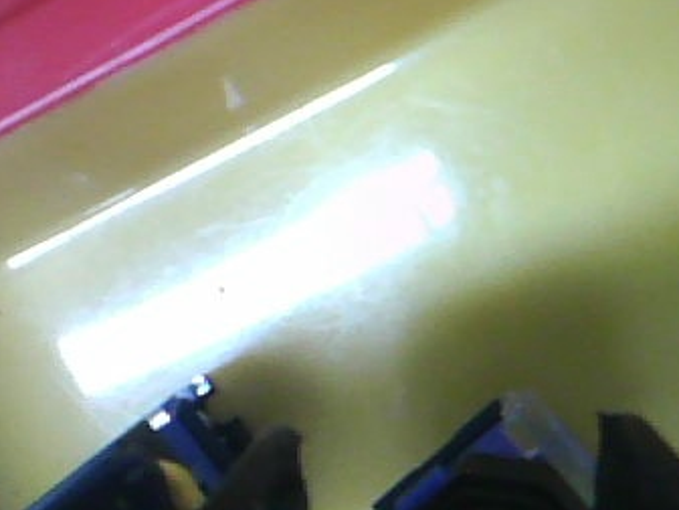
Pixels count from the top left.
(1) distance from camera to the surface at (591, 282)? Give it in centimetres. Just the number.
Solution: 16.4
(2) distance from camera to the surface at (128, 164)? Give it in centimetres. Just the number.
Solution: 17.1
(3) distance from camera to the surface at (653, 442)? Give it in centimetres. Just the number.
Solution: 10.4
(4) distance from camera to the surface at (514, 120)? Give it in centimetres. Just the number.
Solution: 16.3
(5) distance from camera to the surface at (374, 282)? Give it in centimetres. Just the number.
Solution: 17.2
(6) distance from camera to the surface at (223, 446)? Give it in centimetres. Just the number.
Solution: 16.8
